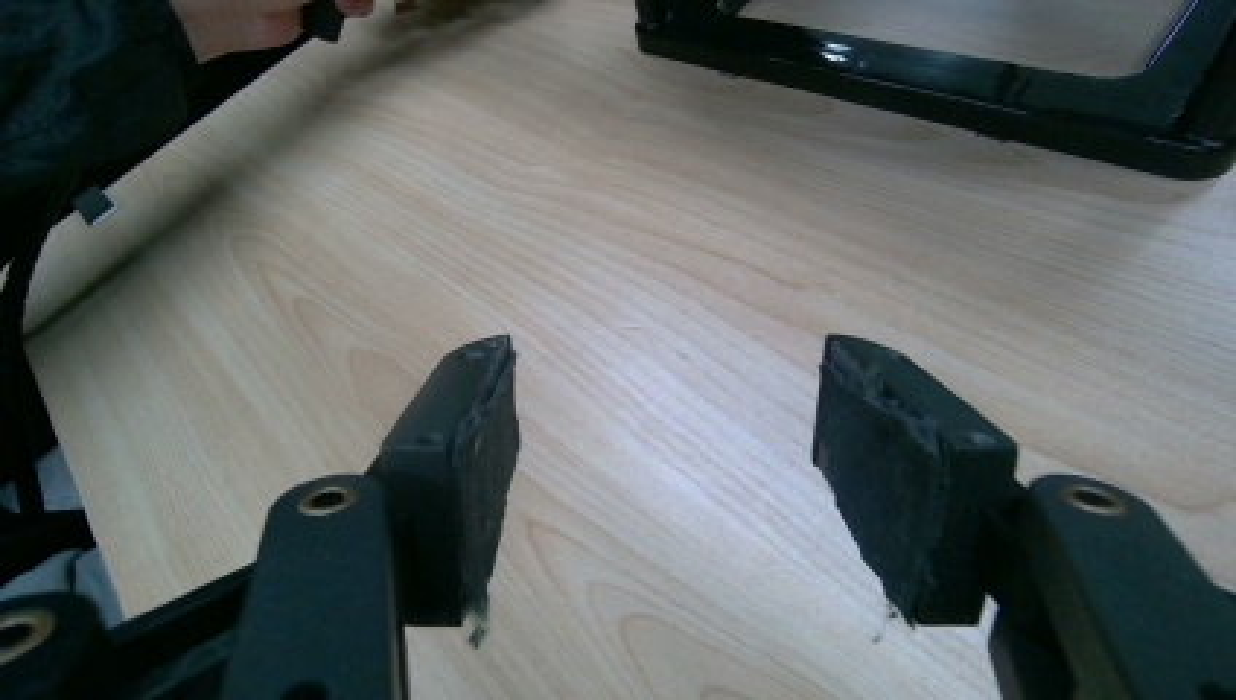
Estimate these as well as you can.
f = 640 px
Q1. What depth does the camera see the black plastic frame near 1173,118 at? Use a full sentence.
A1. The depth at the black plastic frame near 1173,118 is 0.216 m.

